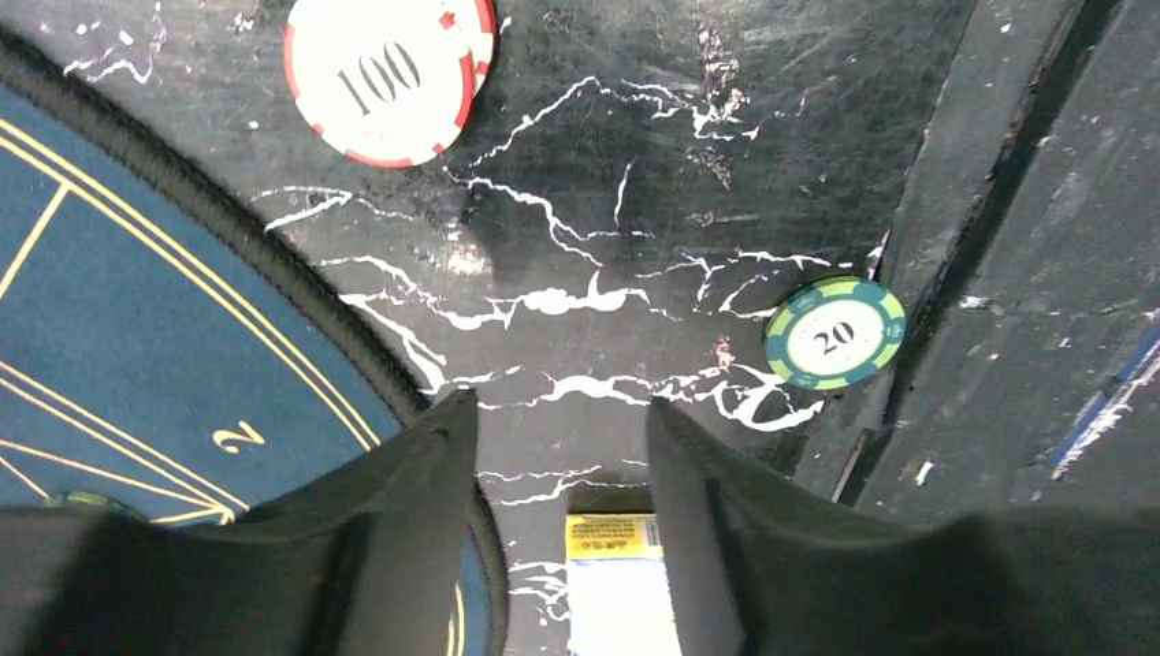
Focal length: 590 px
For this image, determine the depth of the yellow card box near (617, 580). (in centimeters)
Roughly 21.9 centimeters from the viewpoint.
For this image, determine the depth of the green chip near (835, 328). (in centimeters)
Roughly 17.3 centimeters from the viewpoint.
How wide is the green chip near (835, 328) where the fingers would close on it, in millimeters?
40 millimeters
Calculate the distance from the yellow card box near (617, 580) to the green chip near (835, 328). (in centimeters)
Roughly 12.0 centimeters in a straight line.
